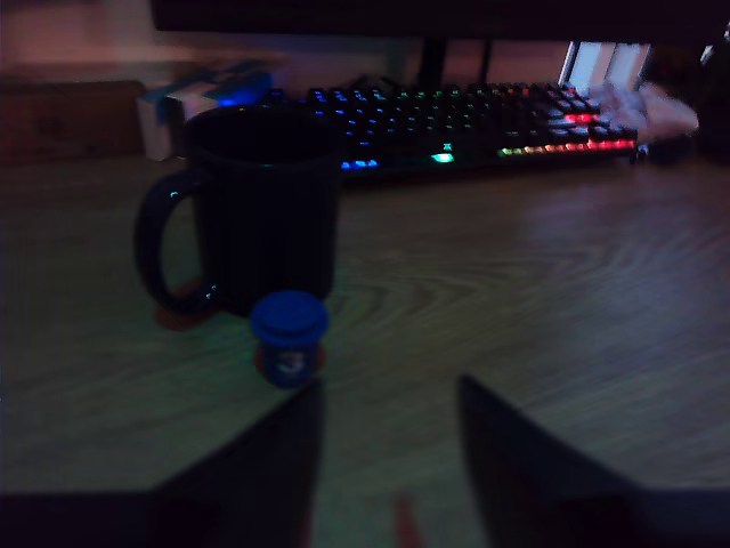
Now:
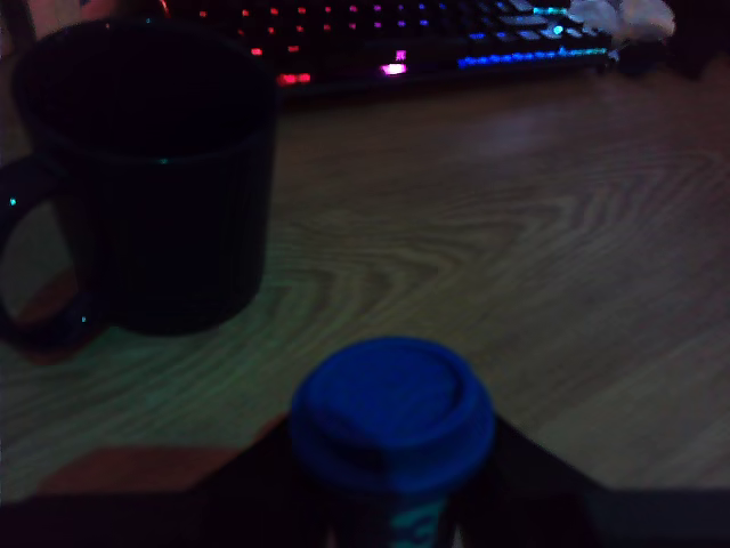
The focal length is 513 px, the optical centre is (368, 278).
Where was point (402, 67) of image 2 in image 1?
[449, 156]
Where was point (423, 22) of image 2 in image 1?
[467, 125]
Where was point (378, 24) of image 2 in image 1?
[430, 127]
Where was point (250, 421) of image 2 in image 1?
[315, 375]
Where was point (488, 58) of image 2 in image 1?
[523, 150]
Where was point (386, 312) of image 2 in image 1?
[428, 315]
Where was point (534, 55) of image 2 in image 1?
[564, 147]
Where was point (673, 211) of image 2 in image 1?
[700, 259]
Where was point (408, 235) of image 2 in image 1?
[451, 267]
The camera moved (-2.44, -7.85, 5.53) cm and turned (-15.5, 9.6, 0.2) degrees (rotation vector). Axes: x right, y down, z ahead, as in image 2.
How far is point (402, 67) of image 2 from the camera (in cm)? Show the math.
Match in image 1: (449, 156)
Lens distortion: small
Without the rotation = (449, 156) rotated by (15.5, -9.6, -0.2) degrees = (365, -3)
Parallax in y = -3 - 67 = -70 px
Pixels from centre = -3 - 278 = -281 px
Depth = (focal length × move down - pixels from centre × move ahead) / parallax = (513 × (-7.85) - (-281) × 5.53) / (-70) = (-4027.05 - (-1553.93)) / (-70) = -2473.12 / (-70) = 35.3 cm
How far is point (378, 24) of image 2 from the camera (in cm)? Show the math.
Match in image 1: (430, 127)
Lens distortion: small
Without the rotation = (430, 127) rotated by (15.5, -9.6, -0.2) degrees = (345, -40)
Parallax in y = -40 - 24 = -64 px
Pixels from centre = -40 - 278 = -318 px
Depth = (focal length × move down - pixels from centre × move ahead) / parallax = (513 × (-7.85) - (-318) × 5.53) / (-64) = (-4027.05 - (-1758.54)) / (-64) = -2268.51 / (-64) = 35.4 cm
